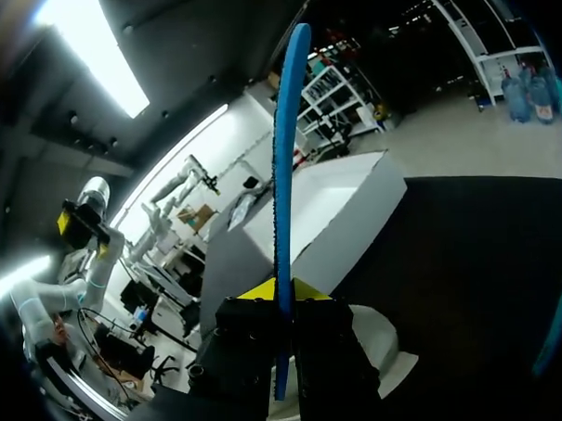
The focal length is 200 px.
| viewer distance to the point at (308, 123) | 485.9 cm |
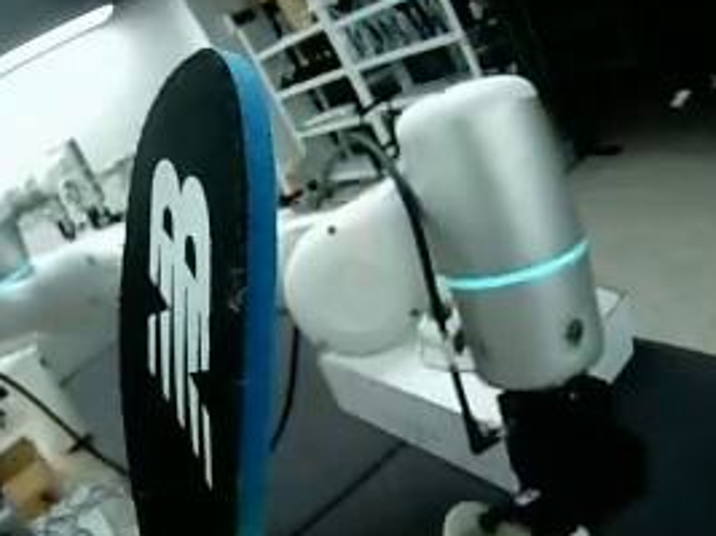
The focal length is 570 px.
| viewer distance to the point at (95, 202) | 156.4 cm |
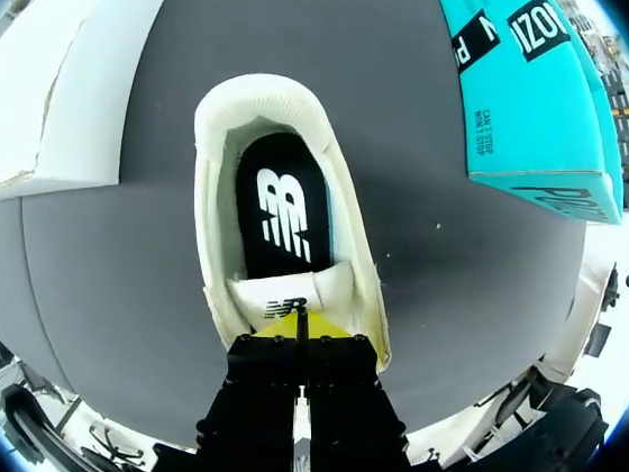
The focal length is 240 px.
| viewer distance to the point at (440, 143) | 19.7 cm |
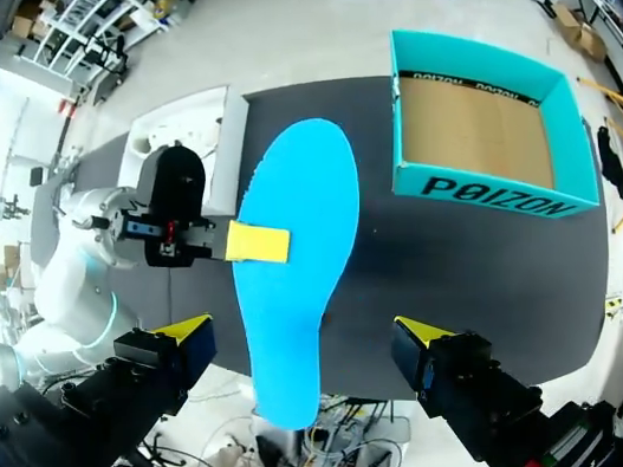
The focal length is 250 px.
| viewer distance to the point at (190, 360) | 7.9 cm |
